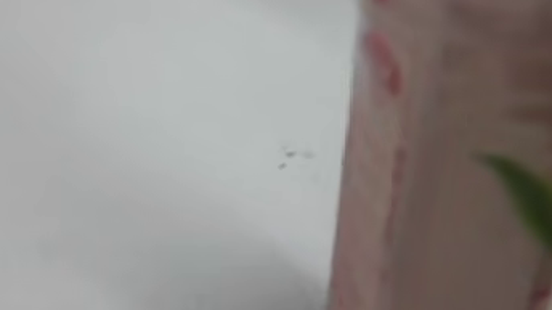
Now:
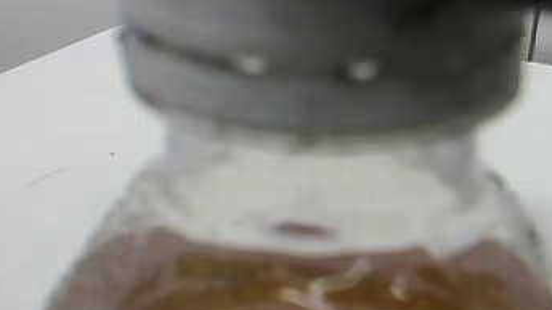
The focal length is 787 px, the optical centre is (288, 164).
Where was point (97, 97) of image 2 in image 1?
out of view
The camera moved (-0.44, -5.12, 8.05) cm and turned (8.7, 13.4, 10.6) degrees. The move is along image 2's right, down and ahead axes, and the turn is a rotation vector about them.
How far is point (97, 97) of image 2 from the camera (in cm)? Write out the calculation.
Match in image 1: out of view, so can't triangulate
Estimated depth ≈ 52.6 cm
